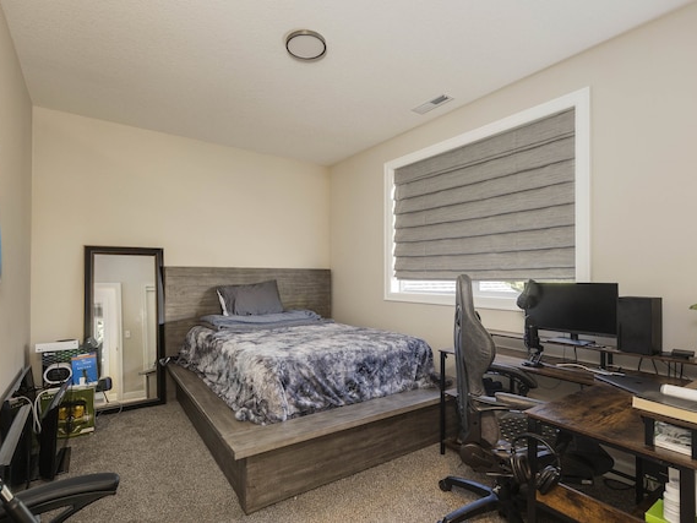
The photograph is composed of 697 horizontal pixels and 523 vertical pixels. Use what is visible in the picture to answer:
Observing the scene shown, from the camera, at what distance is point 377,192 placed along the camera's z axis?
418 cm

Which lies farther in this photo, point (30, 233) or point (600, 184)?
point (30, 233)

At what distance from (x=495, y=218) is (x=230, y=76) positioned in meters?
2.37

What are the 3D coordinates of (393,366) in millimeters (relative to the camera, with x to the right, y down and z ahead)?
(343, 807, 2796)

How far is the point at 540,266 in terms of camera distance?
109 inches

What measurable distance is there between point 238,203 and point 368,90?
2045mm

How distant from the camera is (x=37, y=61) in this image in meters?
2.45

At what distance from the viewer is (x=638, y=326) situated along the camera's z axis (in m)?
2.07

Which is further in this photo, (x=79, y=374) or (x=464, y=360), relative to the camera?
(x=79, y=374)

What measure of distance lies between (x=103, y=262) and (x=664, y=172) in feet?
14.3

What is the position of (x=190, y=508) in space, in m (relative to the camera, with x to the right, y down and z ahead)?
(-0.86, 1.34, 1.94)

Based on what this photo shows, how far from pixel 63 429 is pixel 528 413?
3256 millimetres

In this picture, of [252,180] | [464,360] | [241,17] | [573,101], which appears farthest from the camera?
[252,180]

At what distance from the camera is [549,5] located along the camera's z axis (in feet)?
6.86

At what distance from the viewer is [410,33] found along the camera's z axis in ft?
7.50

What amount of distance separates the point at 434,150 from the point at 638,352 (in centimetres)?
228

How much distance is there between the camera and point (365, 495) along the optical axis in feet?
6.96

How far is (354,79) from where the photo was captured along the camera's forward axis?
2.78 m

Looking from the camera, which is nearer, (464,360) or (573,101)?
(464,360)

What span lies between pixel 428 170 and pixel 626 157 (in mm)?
1610

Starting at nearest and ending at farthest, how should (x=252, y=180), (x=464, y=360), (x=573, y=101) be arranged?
1. (x=464, y=360)
2. (x=573, y=101)
3. (x=252, y=180)

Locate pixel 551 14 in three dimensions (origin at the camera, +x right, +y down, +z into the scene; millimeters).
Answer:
(1178, -1439, 2156)

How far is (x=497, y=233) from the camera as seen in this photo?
9.96ft
